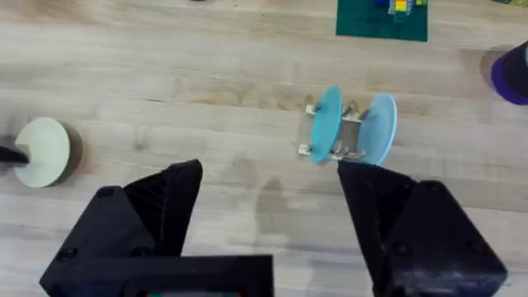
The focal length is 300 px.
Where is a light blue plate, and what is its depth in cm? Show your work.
Position in the image: (327, 119)
Opposite edges: (319, 162), (334, 87)
Span in the image = sqrt((334 - 319)**2 + (162 - 87)**2) = 76 px
True span ~ 10.9 cm
Depth = focal length * true span / span in the image = 300 * 10.9 / 76 = 43.0 cm
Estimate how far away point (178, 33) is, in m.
0.549
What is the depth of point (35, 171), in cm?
49.6
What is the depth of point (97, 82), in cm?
53.6
